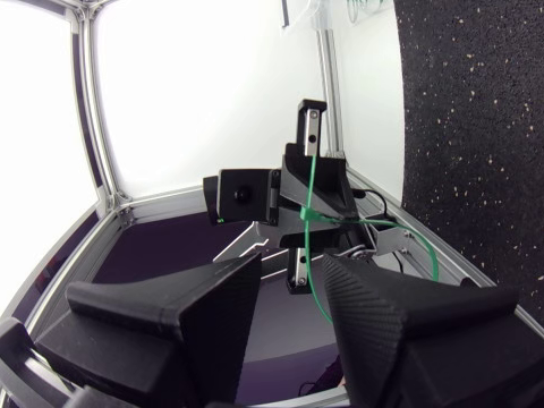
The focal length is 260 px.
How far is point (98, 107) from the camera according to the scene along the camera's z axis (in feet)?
2.127

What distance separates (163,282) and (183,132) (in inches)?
30.06

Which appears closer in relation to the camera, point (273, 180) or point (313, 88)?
point (273, 180)

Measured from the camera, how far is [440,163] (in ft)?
1.099

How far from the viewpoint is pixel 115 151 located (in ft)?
2.387

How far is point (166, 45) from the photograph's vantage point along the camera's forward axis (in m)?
0.623

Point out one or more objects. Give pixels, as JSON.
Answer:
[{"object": "tie", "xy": [308, 218]}]

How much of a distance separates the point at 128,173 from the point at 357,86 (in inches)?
29.41

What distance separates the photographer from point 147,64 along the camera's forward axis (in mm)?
638

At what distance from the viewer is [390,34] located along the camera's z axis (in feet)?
1.238

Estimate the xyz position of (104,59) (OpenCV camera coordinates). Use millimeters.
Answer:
(-554, -449, 603)

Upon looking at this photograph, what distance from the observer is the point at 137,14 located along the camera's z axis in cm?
56.1

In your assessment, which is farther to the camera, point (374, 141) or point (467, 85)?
point (374, 141)

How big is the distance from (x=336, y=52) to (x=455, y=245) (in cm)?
61.3

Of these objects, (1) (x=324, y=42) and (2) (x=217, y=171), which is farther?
(2) (x=217, y=171)

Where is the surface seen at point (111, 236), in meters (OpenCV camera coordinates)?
(-0.500, 0.105, 0.686)

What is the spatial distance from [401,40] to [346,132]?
397 mm

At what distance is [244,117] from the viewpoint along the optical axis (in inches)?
29.26
